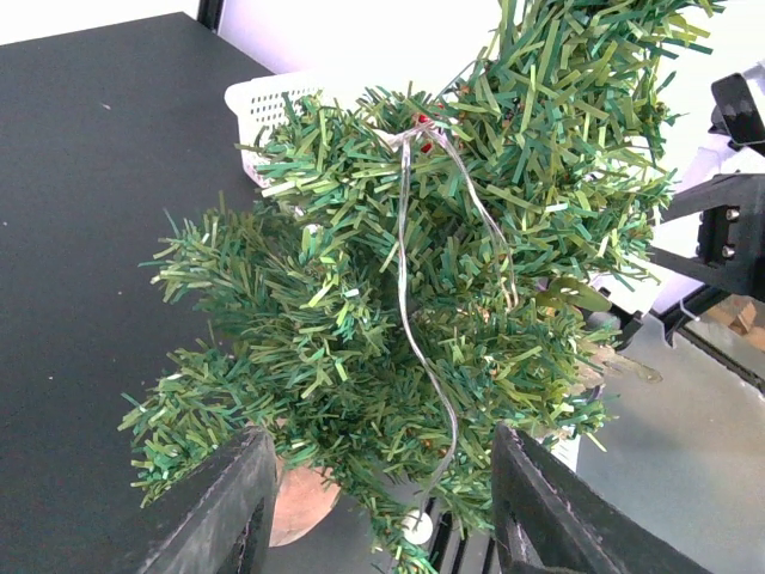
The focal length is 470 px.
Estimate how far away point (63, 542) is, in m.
0.32
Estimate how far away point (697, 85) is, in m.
0.66
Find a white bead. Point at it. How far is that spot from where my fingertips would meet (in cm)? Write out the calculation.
Where the fingertips would meet: pixel (387, 452), depth ≈ 9.6 cm
White bead: pixel (418, 526), depth ≈ 23.2 cm
Forward = object depth − fingertip depth = 23.2 − 9.6 = 13.6 cm
Right of the fingertips ≈ 1.7 cm
Down from the fingertips ≈ 8.4 cm
Total distance = √(forward² + right² + down²) = √(13.6² + 1.7² + 8.4²) = 16.1 cm
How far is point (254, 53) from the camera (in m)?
0.89
